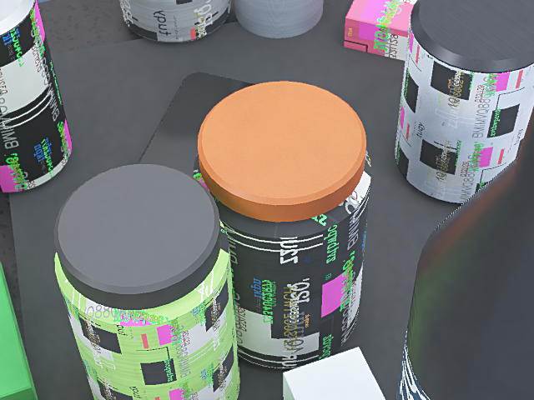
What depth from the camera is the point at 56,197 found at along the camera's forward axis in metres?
0.59

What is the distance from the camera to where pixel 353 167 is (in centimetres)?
42.6

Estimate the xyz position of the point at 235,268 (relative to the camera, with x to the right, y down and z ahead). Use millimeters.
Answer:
(-14, 31, 455)

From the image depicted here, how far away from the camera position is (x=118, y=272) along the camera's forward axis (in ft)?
1.28

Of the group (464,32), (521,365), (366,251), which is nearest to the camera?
(521,365)

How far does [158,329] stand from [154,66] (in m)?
0.29

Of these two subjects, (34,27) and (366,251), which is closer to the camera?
(34,27)

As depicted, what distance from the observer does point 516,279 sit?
11.23 inches

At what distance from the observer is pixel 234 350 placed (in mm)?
469

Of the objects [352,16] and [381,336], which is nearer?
[381,336]

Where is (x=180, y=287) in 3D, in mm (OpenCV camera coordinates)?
(-33, 34, 393)

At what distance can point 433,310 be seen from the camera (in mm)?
312

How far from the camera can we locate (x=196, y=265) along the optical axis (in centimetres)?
39.3

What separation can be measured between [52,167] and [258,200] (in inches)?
8.37

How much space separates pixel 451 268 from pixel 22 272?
31.6 cm

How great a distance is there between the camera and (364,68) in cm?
65.6

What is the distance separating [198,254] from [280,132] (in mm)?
74
